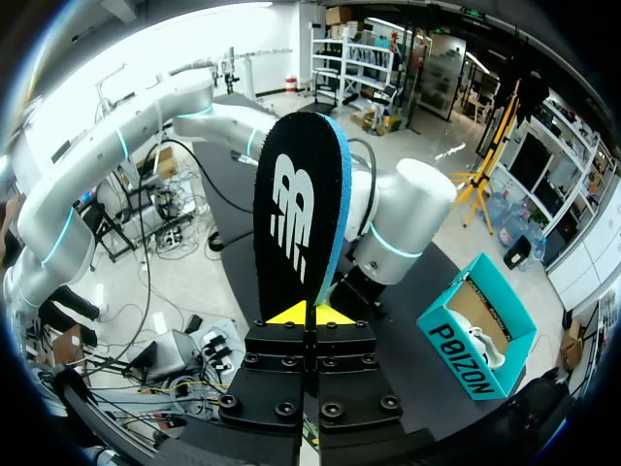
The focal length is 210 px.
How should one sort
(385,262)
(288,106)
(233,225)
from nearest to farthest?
(385,262) < (233,225) < (288,106)

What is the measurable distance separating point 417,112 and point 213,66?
4.889 metres

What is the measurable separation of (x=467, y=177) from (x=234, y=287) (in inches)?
126.81

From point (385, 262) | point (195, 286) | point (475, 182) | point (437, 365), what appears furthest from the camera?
point (475, 182)

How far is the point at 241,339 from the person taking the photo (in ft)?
3.442

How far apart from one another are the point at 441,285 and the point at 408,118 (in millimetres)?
3673

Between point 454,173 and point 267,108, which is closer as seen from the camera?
point 454,173

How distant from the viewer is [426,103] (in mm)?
4335

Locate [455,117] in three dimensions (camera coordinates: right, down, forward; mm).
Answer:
(4226, -3268, 4293)

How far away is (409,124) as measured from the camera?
326.5cm

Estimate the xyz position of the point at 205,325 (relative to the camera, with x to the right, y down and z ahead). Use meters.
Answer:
(-0.737, 0.668, 1.168)

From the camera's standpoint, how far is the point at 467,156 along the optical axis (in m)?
2.808

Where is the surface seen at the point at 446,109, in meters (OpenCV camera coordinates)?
(3.602, -3.200, 3.919)

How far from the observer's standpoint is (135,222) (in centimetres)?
136.8

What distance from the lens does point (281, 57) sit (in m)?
3.610

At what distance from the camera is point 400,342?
0.488m

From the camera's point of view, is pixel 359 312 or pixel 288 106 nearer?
pixel 359 312

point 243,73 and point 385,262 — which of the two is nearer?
point 385,262

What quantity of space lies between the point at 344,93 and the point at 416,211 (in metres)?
4.577

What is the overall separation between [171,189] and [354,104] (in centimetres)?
356.1

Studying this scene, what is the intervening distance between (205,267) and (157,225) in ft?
2.318

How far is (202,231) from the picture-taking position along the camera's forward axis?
165.6 cm

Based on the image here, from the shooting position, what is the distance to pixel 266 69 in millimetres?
3687
